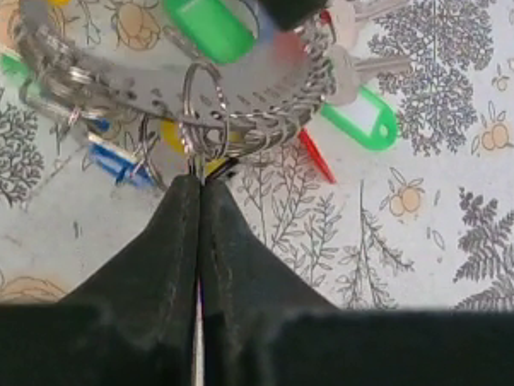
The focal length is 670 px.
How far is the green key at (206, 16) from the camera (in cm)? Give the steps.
Actual size ~ 1.8 cm
Opposite edges: (186, 35), (223, 3)
Size in pixels = sqrt((223 - 186)**2 + (35 - 3)**2) = 49 px
Distance from the camera = focal length * actual size / size in pixels = 670 * 1.8 / 49 = 24.6 cm
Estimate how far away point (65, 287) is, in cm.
22.7
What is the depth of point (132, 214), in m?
0.239
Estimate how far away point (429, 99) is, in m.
0.294
